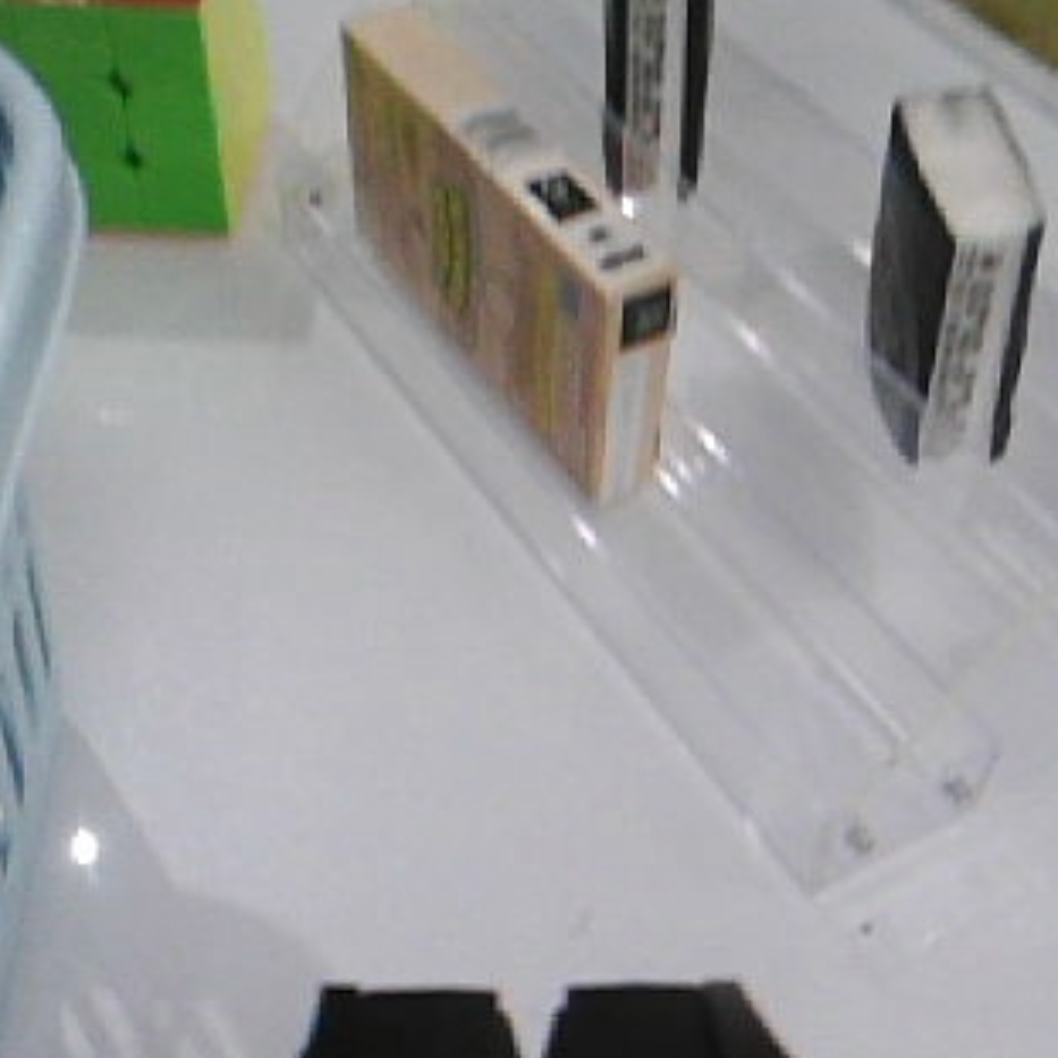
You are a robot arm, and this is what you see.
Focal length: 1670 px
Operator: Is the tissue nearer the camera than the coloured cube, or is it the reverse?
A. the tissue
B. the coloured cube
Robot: A.
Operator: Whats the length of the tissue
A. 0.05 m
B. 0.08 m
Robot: B.
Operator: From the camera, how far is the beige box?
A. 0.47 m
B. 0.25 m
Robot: A.
